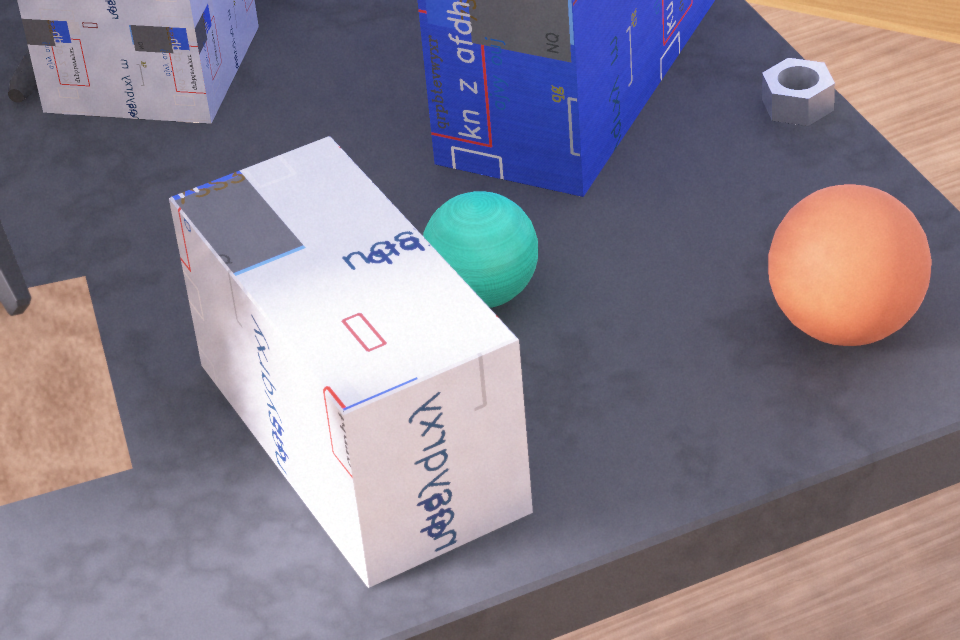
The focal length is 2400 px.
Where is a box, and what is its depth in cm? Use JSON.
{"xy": [356, 358], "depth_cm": 74.9}
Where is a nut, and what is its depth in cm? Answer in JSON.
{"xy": [798, 91], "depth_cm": 95.1}
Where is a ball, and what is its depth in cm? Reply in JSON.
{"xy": [486, 244], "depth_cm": 85.6}
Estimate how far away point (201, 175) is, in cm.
96.0
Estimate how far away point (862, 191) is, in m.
0.831
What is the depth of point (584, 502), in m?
0.805
